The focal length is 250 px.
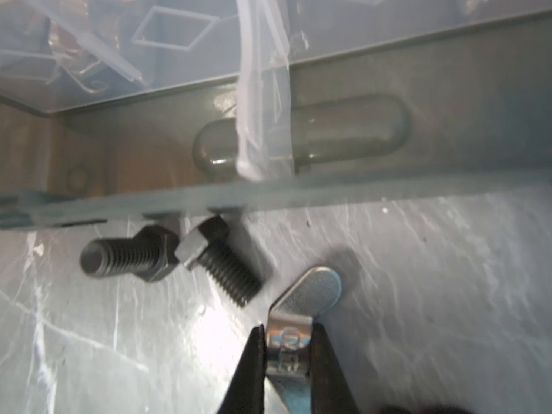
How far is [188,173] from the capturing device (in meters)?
0.12

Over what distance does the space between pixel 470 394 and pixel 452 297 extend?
30 millimetres

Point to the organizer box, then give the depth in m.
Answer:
[459, 96], 0.092 m

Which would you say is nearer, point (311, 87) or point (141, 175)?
point (311, 87)

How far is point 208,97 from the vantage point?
0.12 m

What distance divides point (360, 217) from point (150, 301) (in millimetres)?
104

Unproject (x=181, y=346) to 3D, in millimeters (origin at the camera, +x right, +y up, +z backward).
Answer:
(-42, -59, -117)

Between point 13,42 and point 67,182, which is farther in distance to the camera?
point 67,182

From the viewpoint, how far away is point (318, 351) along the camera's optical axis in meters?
0.08

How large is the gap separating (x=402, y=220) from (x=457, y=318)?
3.7 cm

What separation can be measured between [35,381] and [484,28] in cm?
25.9

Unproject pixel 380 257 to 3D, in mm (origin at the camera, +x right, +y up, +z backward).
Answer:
(41, -19, -97)

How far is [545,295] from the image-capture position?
8.1 cm

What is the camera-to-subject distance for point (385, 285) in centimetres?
9.5

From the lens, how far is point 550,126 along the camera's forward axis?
0.272 feet

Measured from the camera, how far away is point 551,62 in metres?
0.08

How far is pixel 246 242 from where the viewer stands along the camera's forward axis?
11.3 cm

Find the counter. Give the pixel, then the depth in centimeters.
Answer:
[479, 289], 8.7 centimeters
